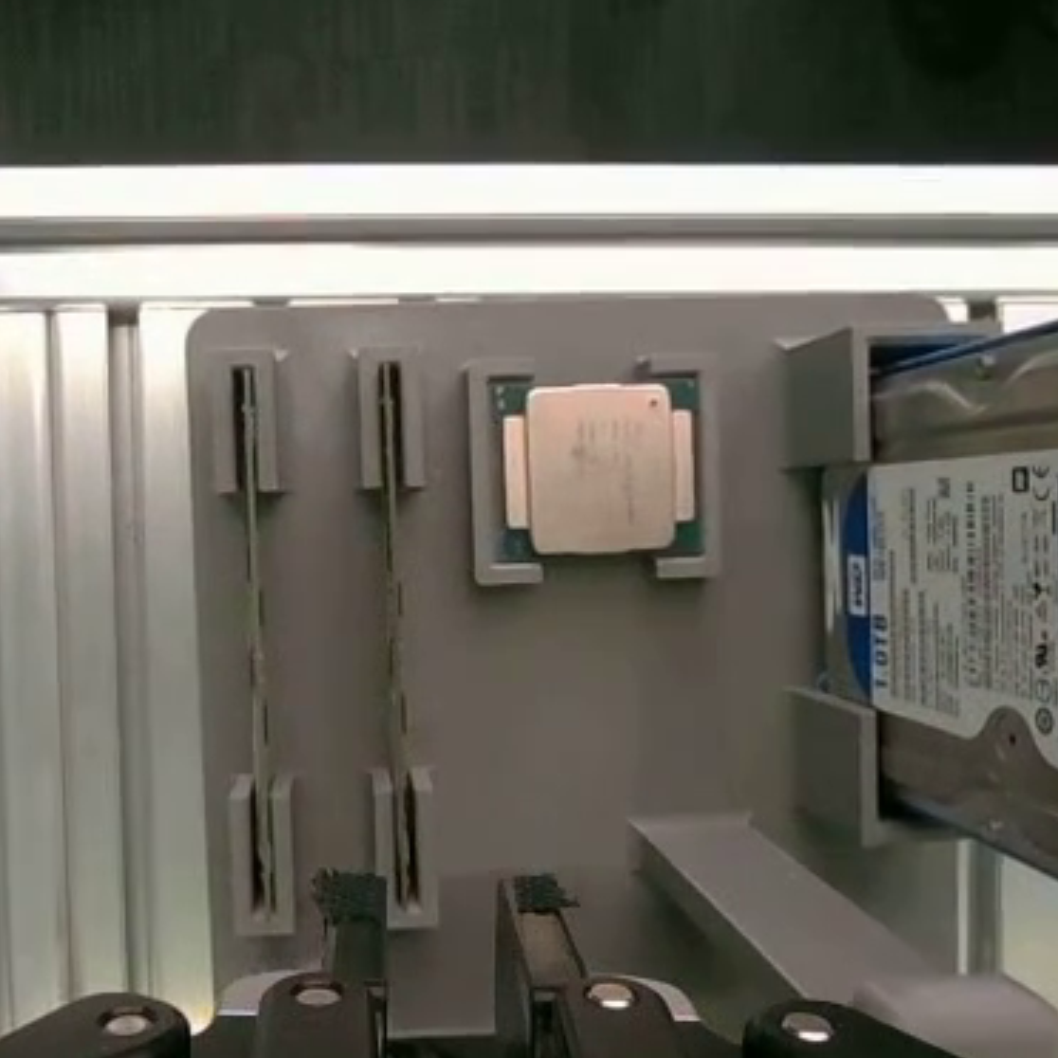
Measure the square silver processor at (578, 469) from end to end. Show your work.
True size ≈ 4.4 cm
Edges: (507, 469), (678, 469)
Size in pixels = 678 - 507 = 171 px
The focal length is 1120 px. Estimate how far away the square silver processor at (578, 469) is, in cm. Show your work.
Depth = focal length × true size / size in pixels = 1120 × 4.4 / 171 = 28.8 cm
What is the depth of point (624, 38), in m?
1.16
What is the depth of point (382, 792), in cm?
28.6
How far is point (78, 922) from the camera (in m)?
0.31
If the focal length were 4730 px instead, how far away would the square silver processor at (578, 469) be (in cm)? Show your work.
Depth = focal length × true size / size in pixels = 4730 × 4.4 / 171 = 121.7 cm
